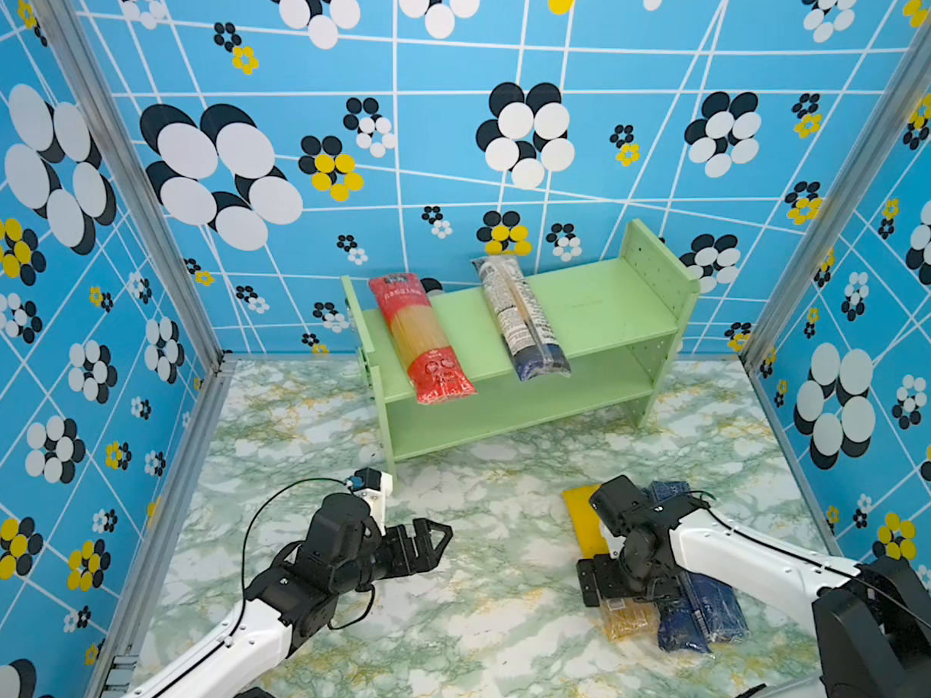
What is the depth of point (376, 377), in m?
0.76
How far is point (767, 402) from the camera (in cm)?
120.7
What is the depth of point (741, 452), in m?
1.07
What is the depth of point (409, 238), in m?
1.05
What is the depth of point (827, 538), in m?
1.01
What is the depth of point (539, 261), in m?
1.10
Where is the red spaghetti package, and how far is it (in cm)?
(438, 372), 76.8 cm
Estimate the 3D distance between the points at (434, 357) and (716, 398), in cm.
67.6
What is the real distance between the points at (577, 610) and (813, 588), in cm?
44.7
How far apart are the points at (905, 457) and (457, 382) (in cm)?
69.2
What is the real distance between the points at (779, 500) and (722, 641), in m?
0.30
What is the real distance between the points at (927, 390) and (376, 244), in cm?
91.1
